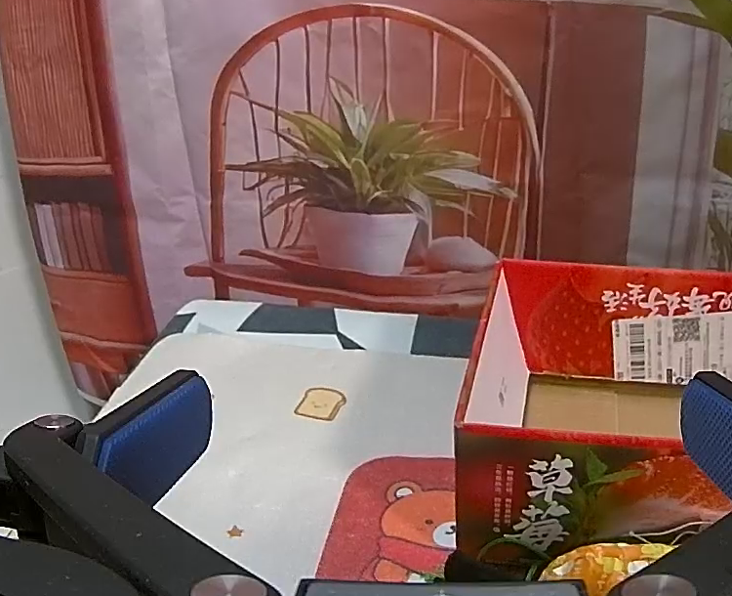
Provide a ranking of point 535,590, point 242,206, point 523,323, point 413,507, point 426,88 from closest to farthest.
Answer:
1. point 535,590
2. point 413,507
3. point 523,323
4. point 426,88
5. point 242,206

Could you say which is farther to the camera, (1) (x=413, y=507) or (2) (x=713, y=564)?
(1) (x=413, y=507)

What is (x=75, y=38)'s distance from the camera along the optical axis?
2.795 feet

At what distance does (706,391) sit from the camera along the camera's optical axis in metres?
0.13

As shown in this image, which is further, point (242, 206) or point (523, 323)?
point (242, 206)

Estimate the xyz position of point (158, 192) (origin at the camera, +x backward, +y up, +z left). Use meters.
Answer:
(-0.938, 0.133, 0.277)

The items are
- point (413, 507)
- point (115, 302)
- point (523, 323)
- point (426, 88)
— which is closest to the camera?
point (413, 507)

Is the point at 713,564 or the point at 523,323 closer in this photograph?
the point at 713,564

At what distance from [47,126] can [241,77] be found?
0.31m

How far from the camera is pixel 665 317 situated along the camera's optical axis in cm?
58.9

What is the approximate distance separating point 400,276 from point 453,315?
84mm

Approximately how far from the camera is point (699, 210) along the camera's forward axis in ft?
2.59

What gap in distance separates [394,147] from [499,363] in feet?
1.22

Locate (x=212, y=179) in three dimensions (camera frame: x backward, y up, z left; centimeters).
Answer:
(-91.2, 14.7, 19.8)

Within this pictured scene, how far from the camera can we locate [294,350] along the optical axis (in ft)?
2.44

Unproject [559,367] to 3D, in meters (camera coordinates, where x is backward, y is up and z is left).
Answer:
(-0.641, -0.065, -0.172)

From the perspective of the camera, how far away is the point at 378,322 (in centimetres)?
78.7

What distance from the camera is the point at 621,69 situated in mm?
731

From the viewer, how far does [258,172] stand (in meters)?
0.89

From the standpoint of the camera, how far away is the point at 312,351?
742 millimetres

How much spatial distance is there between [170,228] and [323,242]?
216 mm

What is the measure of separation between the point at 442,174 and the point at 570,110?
0.547 feet

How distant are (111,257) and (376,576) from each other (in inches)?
26.70
